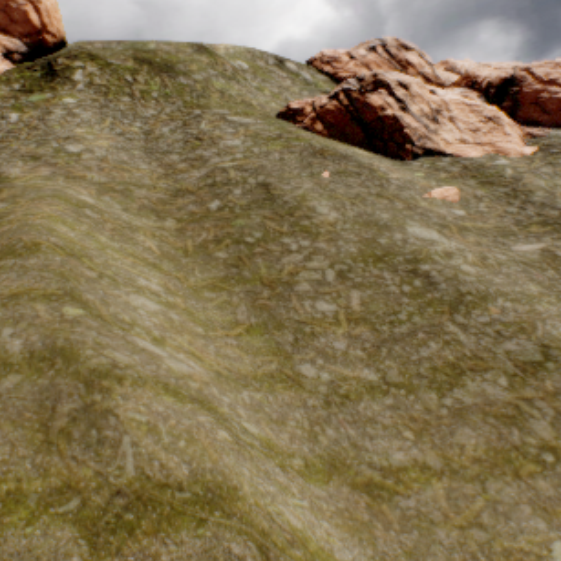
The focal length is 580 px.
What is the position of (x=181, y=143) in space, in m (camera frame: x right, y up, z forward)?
(-6.78, 9.58, 39.06)

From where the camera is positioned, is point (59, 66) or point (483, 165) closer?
point (483, 165)

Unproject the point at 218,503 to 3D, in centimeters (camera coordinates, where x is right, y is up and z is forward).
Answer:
(-128, -443, 1289)

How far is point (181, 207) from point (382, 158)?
15.2m

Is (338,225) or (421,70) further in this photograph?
(421,70)

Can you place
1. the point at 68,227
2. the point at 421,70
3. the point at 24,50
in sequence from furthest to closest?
the point at 421,70 → the point at 24,50 → the point at 68,227

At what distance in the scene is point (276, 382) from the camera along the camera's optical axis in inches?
748

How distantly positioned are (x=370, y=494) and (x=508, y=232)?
18202 mm

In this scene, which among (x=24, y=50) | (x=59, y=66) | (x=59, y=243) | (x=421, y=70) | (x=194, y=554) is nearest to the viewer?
(x=194, y=554)

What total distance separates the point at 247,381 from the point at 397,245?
11.0 m

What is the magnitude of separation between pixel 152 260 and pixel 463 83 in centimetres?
3351

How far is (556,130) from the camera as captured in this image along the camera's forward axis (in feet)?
137

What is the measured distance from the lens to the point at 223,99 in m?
46.8

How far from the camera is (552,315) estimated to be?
22601 millimetres

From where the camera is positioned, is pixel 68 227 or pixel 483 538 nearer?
pixel 483 538

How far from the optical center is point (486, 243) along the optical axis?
28.1 metres

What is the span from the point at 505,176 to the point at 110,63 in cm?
3343

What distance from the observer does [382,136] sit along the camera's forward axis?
40.0 m

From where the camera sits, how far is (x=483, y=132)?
40716 millimetres

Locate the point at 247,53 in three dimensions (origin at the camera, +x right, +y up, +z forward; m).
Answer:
(-3.56, 24.60, 59.88)

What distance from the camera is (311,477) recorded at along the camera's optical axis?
1616 centimetres

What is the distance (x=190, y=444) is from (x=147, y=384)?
206 centimetres

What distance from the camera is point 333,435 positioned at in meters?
17.5
